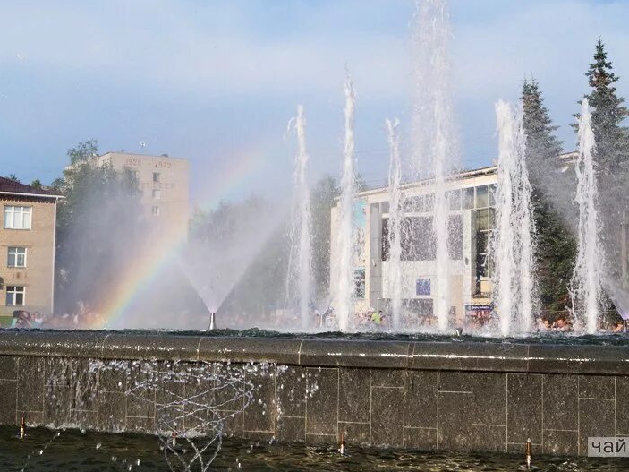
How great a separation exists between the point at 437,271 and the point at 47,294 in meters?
42.2

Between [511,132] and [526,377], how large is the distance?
16.1 meters

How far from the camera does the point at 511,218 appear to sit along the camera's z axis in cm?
2573

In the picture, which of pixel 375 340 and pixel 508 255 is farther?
pixel 508 255

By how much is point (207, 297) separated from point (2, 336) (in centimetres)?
2041

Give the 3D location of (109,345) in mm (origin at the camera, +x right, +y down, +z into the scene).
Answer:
(-2184, 1163, 8883)

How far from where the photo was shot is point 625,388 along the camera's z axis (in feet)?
25.3

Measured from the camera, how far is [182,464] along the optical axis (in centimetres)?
756

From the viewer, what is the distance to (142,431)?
876cm

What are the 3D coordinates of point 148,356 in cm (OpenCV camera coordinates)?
(-174, 126, 877)

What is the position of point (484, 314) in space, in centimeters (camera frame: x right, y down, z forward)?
(606, 281, 2987)

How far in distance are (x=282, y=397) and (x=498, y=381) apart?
84.4 inches

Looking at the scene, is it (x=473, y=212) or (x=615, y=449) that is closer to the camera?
(x=615, y=449)

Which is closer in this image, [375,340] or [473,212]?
[375,340]

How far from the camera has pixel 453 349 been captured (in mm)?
7993

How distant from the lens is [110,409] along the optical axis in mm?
8892

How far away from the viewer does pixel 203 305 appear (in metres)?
54.8

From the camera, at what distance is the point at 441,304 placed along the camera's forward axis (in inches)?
851

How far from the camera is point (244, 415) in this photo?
335 inches

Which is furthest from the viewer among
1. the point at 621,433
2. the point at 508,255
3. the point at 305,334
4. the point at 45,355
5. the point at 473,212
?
the point at 473,212

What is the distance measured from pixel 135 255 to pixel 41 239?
726cm

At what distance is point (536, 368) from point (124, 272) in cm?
5477

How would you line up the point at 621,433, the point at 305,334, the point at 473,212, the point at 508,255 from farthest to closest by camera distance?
the point at 473,212 → the point at 508,255 → the point at 305,334 → the point at 621,433
